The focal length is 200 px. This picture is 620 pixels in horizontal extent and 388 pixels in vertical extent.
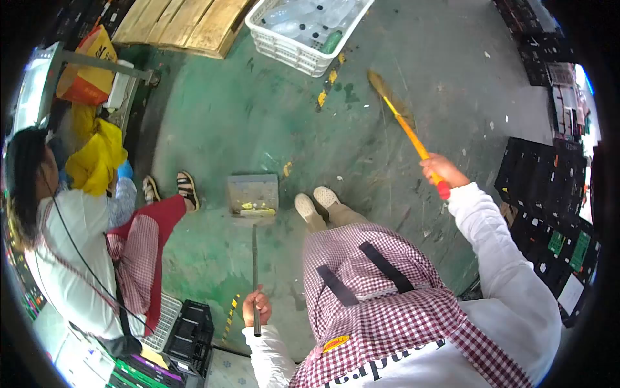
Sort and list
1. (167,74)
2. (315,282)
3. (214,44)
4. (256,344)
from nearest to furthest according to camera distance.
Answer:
1. (256,344)
2. (315,282)
3. (214,44)
4. (167,74)

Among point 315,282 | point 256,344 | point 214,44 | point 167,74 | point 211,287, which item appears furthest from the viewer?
point 211,287

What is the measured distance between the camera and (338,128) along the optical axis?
0.982 m

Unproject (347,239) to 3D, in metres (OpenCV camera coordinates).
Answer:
(0.146, 0.156, 0.621)

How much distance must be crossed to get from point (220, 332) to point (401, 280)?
158.9cm

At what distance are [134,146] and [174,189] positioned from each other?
415 mm

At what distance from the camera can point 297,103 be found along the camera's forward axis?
937 millimetres

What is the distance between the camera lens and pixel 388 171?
1071 millimetres

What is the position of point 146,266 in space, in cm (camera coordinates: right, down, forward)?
(-47.9, 23.2, 44.0)

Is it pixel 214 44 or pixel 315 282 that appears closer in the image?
pixel 315 282

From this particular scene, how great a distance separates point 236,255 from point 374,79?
4.113 ft

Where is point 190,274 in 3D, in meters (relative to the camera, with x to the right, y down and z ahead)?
(-0.768, 0.577, 1.125)

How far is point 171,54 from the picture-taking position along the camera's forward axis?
0.760 metres

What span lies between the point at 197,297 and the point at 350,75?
1.737 m

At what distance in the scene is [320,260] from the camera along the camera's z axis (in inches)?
22.33

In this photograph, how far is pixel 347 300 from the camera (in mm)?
370

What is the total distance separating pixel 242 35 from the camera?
776mm

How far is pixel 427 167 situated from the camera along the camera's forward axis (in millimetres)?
419

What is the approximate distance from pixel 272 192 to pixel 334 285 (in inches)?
24.74

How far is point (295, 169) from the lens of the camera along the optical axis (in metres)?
1.038

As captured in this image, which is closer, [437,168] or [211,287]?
[437,168]

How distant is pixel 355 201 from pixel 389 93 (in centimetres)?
64.1
